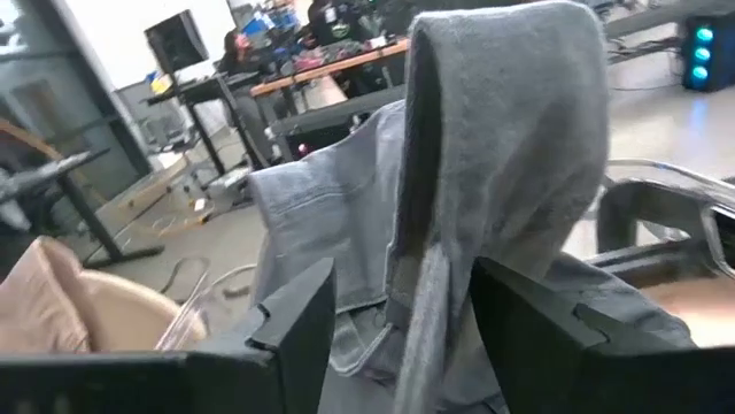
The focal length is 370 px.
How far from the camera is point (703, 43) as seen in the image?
2.408m

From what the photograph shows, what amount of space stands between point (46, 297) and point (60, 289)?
0.44 inches

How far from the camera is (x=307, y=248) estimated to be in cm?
19.3

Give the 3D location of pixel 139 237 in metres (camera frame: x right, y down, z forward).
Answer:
(-1.956, 0.237, 3.076)

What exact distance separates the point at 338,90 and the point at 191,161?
6.723 ft

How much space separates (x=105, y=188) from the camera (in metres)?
4.142

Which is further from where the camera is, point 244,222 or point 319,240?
point 244,222

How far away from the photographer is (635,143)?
216.6cm

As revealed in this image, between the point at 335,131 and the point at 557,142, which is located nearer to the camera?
the point at 557,142

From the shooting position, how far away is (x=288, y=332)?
0.063 metres

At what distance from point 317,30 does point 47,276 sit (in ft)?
10.161

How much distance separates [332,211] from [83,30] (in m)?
5.402

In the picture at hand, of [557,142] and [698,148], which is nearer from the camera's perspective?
[557,142]

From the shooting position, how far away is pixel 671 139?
2094 mm

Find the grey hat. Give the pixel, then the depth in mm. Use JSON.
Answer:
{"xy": [504, 150], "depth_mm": 100}

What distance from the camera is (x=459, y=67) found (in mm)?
92

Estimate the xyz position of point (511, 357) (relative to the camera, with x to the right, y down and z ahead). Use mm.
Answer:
(30, 32, 82)

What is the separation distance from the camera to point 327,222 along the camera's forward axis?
199mm
